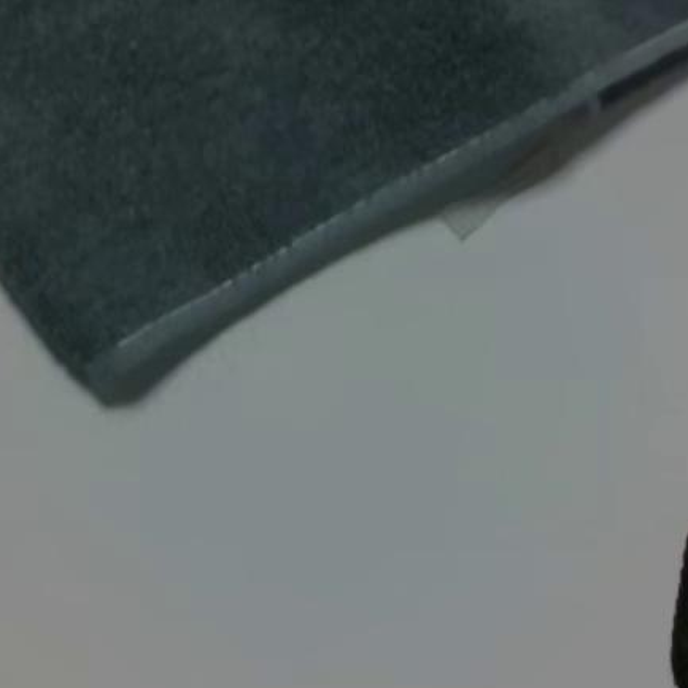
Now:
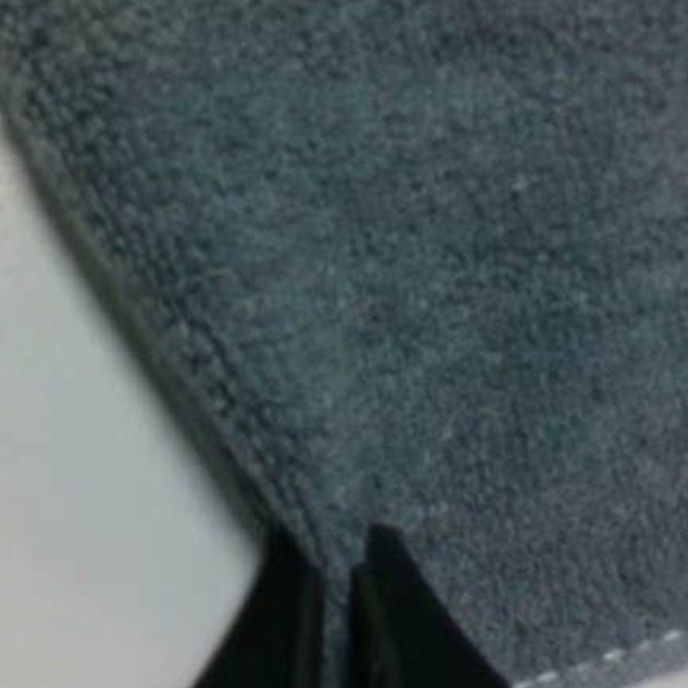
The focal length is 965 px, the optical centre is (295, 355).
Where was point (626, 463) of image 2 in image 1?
[214, 166]
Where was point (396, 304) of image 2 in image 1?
[80, 105]
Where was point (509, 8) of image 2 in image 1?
out of view
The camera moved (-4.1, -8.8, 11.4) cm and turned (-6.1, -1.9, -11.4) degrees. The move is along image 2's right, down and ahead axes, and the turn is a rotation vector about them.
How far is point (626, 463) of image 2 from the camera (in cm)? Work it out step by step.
Same point in image 1: (214, 166)
Lens distortion: small
With the camera's turn undone = (214, 166) rotated by (6.1, 1.9, 11.4) degrees = (294, 48)
Shift in y = 48 - 463 = -415 px
Pixels from centre = 48 - 355 = -307 px
Depth = (focal length × move down - pixels from centre × move ahead) / shift = (965 × (-8.8) - (-307) × 11.4) / (-415) = (-8492 - (-3499.8)) / (-415) = -4992.2 / (-415) = 12.0 cm
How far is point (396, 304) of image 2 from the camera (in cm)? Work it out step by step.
Same point in image 1: (80, 105)
Lens distortion: small
With the camera's turn undone = (80, 105) rotated by (6.1, 1.9, 11.4) degrees = (171, -42)
Shift in y = -42 - 304 = -346 px
Pixels from centre = -42 - 355 = -397 px
Depth = (focal length × move down - pixels from centre × move ahead) / shift = (965 × (-8.8) - (-397) × 11.4) / (-346) = (-8492 - (-4525.8)) / (-346) = -3966.2 / (-346) = 11.5 cm
